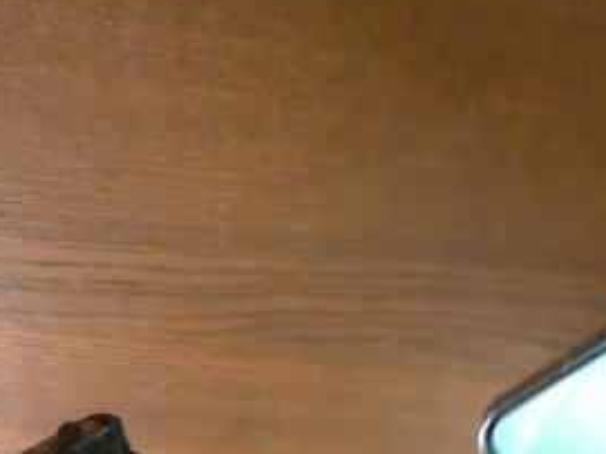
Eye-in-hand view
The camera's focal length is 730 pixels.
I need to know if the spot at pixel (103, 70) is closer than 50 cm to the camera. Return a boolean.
true
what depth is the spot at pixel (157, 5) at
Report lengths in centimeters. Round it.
26
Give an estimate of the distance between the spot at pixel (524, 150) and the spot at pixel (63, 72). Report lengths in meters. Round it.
0.17
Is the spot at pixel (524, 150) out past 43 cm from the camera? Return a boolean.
false
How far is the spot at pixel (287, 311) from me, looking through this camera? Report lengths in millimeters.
298
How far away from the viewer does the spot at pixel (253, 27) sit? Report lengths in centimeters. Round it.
26
